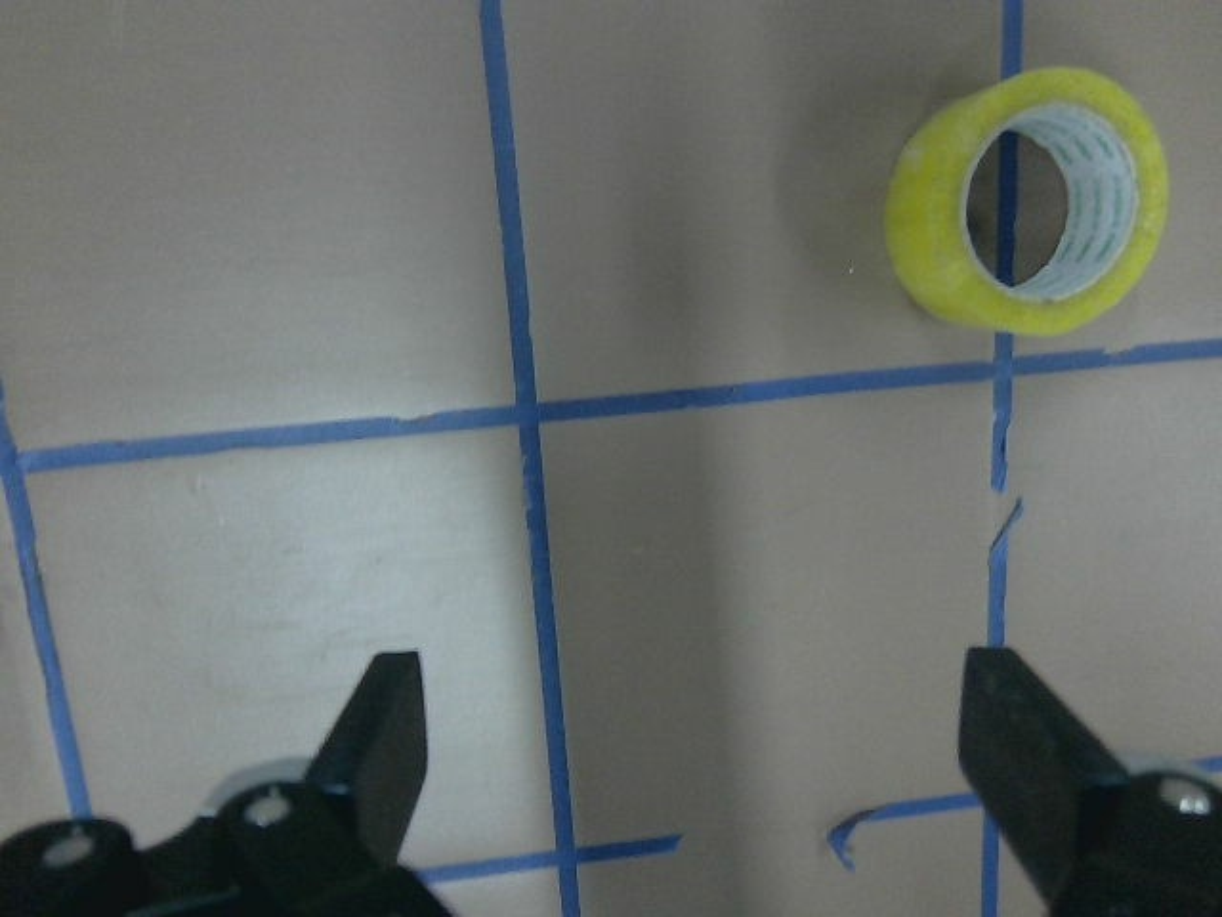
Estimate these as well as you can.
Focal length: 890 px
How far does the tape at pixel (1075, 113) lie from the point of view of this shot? 386mm.
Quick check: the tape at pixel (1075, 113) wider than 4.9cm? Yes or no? Yes.
